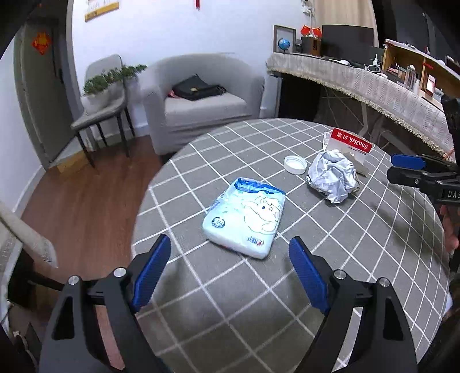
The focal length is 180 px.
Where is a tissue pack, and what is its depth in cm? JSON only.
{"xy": [245, 216], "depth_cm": 14.2}
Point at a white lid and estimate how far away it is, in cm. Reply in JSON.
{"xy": [295, 164], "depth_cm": 21.5}
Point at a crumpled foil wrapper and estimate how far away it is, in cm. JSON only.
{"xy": [333, 175], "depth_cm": 16.2}
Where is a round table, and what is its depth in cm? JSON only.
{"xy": [359, 258], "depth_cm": 12.6}
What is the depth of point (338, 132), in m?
0.220
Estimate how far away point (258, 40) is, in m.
1.127
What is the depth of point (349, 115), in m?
1.098
